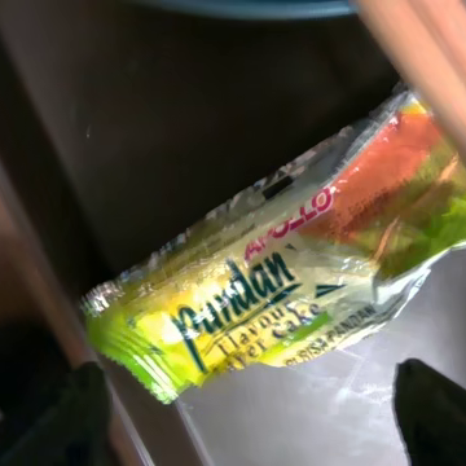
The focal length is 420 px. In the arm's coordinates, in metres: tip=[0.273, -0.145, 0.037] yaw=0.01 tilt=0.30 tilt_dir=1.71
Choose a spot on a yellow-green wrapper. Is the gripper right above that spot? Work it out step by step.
Yellow-green wrapper: at (298, 269)
Spot straight below the gripper: (249, 326)
Offset right in the picture ≈ 0.015 m
Offset up in the picture ≈ 0.018 m
Picture right, in the arm's axes = (cos(yaw), sin(yaw)) = (cos(0.01), sin(0.01)) = (1.000, 0.010)
Picture up, in the arm's axes = (-sin(yaw), cos(yaw)) = (-0.010, 1.000)
Move = offset right · picture right + offset up · picture up = 0.015 · (1.000, 0.010) + 0.018 · (-0.010, 1.000) = (0.015, 0.018) m
Target = tip + move = (0.273, -0.145) + (0.015, 0.018) = (0.288, -0.127) m
Length of the move = √(0.015² + 0.018²) = 0.023 m
Lined up (within 0.02 m)? 0.023 ≥ 0.02, so no
